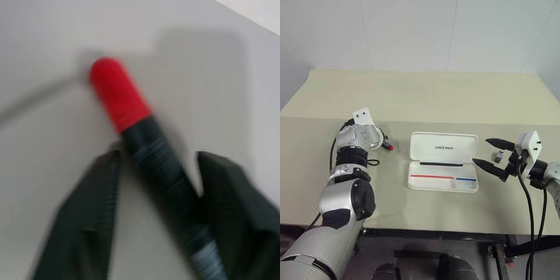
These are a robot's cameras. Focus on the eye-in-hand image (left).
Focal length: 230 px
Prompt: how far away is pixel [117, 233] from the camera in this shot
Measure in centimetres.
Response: 8.7

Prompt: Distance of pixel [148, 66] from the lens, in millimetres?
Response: 100

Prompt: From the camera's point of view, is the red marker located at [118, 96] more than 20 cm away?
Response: no

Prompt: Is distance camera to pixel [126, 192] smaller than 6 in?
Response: yes

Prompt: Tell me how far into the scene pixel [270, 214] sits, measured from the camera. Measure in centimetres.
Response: 6.3

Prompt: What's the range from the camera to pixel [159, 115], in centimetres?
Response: 9.6

